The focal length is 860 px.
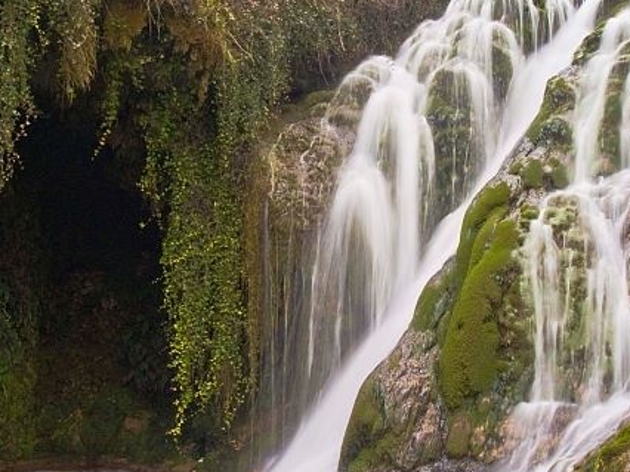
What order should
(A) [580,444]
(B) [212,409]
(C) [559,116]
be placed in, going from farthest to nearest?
(B) [212,409], (C) [559,116], (A) [580,444]

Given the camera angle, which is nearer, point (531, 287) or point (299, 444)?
point (531, 287)

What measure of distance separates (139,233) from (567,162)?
6052 millimetres

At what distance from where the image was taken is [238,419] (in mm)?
9187

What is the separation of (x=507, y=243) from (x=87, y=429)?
638cm

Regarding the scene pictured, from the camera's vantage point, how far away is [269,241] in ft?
28.2

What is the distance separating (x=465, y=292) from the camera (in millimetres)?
6460

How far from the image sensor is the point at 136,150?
930cm

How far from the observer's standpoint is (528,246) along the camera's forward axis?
6446mm

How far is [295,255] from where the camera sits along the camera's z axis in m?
8.54

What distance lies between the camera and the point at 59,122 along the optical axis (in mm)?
9375

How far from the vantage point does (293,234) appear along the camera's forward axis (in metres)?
8.58

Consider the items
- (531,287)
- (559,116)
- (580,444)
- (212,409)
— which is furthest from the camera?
(212,409)

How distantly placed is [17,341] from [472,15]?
6904mm

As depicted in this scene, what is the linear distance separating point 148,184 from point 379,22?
172 inches

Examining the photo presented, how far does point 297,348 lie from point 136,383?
3.30m

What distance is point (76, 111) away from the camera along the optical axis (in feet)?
29.4

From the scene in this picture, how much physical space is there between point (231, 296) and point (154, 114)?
193cm

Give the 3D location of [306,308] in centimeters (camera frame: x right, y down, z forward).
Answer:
(-8, 70, 841)

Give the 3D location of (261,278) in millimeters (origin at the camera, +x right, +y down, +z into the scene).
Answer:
(-532, 424, 8598)

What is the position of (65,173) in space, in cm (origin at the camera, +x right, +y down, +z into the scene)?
(-304, -76, 1070)

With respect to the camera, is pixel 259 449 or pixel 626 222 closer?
pixel 626 222

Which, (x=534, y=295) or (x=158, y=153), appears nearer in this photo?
(x=534, y=295)
